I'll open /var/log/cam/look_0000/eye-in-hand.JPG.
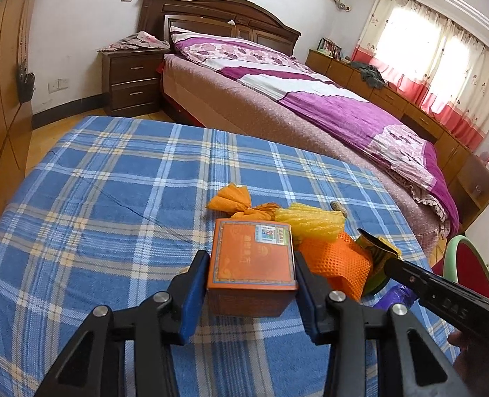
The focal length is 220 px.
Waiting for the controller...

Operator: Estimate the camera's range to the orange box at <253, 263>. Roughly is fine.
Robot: 10 cm
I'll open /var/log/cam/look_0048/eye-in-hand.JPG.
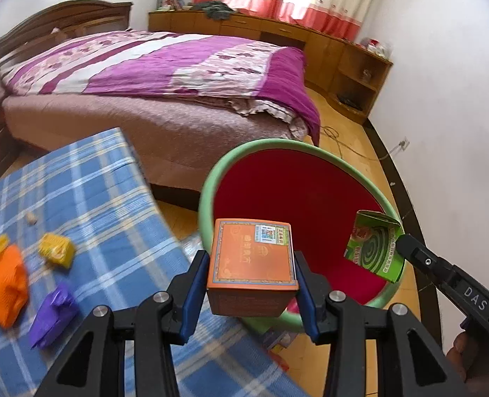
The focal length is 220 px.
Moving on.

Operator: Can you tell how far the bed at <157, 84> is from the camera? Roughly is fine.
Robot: 60 cm
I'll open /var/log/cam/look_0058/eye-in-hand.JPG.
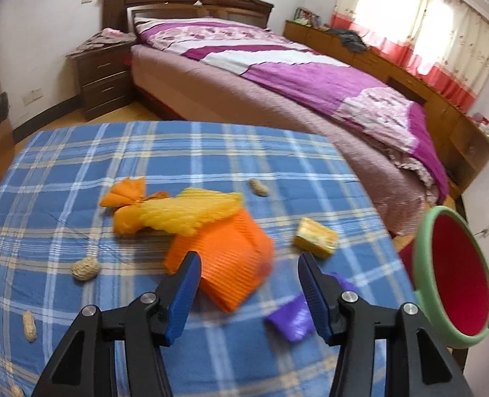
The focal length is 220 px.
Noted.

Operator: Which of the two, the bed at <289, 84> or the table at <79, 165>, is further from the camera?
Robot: The bed
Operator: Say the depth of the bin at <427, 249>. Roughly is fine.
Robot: 20 cm
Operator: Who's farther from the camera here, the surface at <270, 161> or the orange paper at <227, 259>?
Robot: The surface at <270, 161>
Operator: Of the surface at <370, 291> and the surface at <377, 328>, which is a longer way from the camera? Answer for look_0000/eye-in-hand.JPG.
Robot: The surface at <370, 291>
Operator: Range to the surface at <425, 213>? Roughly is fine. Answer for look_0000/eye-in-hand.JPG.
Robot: 54 cm
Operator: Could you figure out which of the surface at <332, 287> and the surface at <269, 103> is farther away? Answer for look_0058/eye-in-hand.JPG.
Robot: The surface at <269, 103>
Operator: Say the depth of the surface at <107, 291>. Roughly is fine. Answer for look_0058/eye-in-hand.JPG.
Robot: 14 cm
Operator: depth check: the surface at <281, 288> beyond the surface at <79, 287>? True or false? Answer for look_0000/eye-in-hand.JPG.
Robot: False
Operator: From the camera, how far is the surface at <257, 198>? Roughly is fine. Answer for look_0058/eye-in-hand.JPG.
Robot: 24 cm
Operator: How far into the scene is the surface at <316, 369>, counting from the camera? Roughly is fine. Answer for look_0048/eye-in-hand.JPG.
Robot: 53 cm
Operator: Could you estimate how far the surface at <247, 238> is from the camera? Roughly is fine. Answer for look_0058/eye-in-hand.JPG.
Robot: 17 cm
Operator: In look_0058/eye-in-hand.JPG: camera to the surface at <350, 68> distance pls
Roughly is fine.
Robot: 158 cm
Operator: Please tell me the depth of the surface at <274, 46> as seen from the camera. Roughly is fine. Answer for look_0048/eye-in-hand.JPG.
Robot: 146 cm
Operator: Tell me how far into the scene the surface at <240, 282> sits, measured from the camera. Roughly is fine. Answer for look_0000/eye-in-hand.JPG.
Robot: 9 cm
